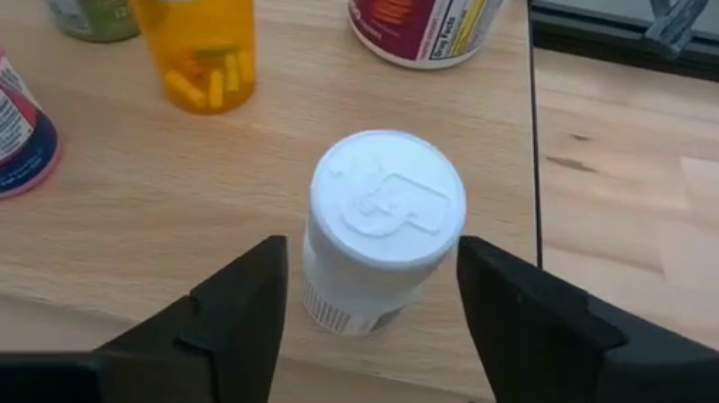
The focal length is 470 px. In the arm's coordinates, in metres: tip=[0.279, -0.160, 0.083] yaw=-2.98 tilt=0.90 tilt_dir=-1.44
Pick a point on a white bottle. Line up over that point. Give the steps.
White bottle: at (379, 228)
Spot straight below the gripper: (381, 253)
Gap right in the picture ≈ -0.002 m
Gap up in the picture ≈ -0.002 m
Picture right, in the arm's axes = (cos(yaw), sin(yaw)) = (cos(-2.98), sin(-2.98)) = (-0.987, -0.161)
Picture up, in the arm's axes = (-sin(yaw), cos(yaw)) = (0.161, -0.987)
Move = gap right · picture right + gap up · picture up = -0.002 · (-0.987, -0.161) + (-0.002) · (0.161, -0.987) = (0.002, 0.002) m
New position = tip + move = (0.279, -0.160) + (0.002, 0.002) = (0.281, -0.158) m
Distance to move = √(0.002² + 0.002²) = 0.003 m
Lined up to begin with (within 0.02 m)? 0.003 < 0.02, so yes
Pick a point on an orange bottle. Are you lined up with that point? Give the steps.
Orange bottle: at (197, 19)
Spot straight below the gripper: (381, 253)
Gap right in the picture ≈ -0.053 m
Gap up in the picture ≈ 0.074 m
Picture right, in the arm's axes = (cos(yaw), sin(yaw)) = (cos(-2.98), sin(-2.98)) = (-0.987, -0.161)
Picture up, in the arm's axes = (-sin(yaw), cos(yaw)) = (0.161, -0.987)
Move = gap right · picture right + gap up · picture up = -0.053 · (-0.987, -0.161) + 0.074 · (0.161, -0.987) = (0.064, -0.065) m
New position = tip + move = (0.279, -0.160) + (0.064, -0.065) = (0.343, -0.225) m
Distance to move = √(0.064² + (-0.065)²) = 0.091 m
Lined up (within 0.02 m)? 0.091 ≥ 0.02, so no
